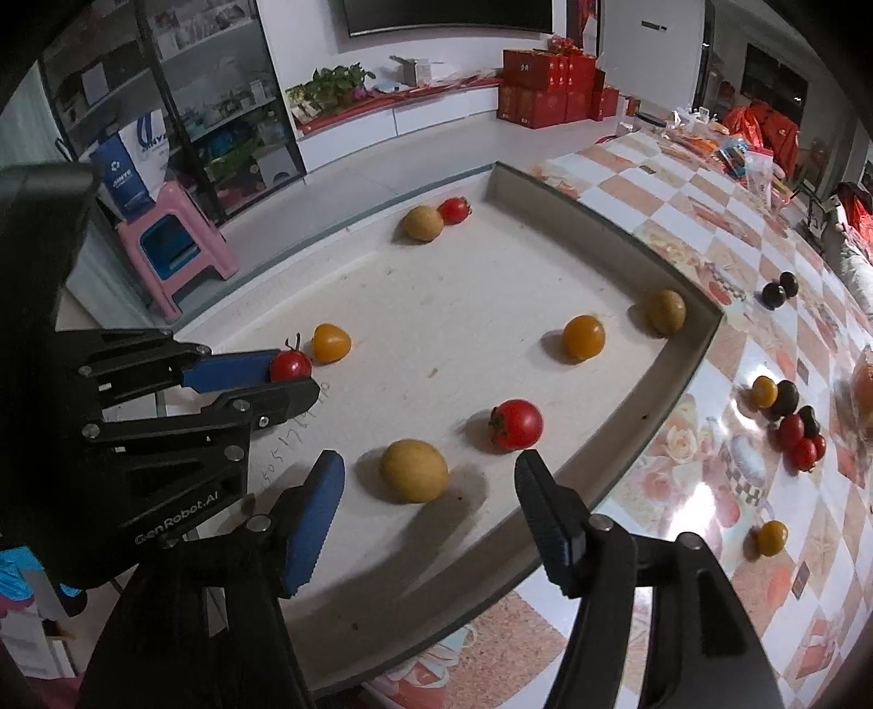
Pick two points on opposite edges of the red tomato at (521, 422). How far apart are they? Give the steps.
Physical size ≈ 2.2 cm
Endpoints: (492, 429), (542, 418)
Size in the image = √((542 − 492)² + (429 − 418)²) = 51 px
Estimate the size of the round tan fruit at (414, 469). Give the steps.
Physical size ≈ 2.8 cm
Endpoints: (391, 444), (439, 496)
Size in the image = √((439 − 391)² + (496 − 444)²) = 71 px
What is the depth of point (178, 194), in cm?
79.0
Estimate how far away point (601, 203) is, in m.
0.258
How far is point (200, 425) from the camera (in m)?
0.093
